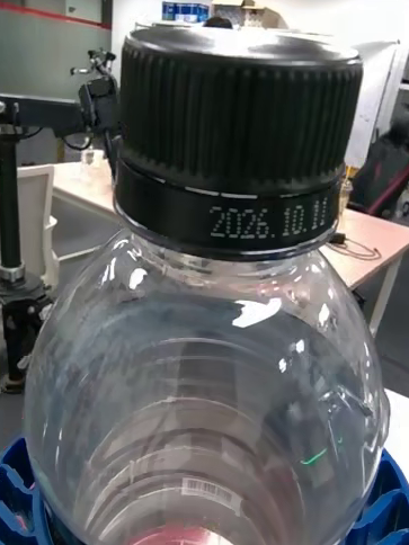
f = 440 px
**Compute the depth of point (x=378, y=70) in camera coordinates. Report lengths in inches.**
207.8 inches.

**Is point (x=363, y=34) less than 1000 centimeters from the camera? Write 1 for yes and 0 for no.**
1

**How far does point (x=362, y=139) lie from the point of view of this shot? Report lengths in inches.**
217.7 inches.

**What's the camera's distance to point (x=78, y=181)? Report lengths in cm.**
220.2 centimeters.

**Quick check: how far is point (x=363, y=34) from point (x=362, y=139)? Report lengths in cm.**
139.3 centimeters.

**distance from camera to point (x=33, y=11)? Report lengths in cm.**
586.5 centimeters.

